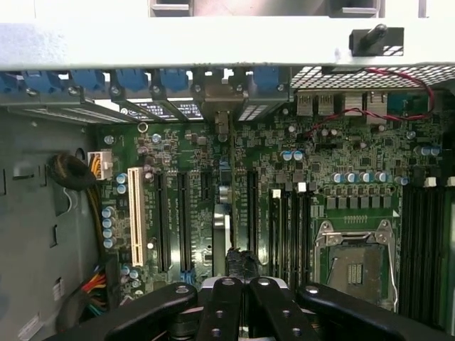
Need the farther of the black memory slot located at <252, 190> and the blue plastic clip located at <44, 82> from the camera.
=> The black memory slot
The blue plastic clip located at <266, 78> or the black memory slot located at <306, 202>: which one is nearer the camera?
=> The blue plastic clip
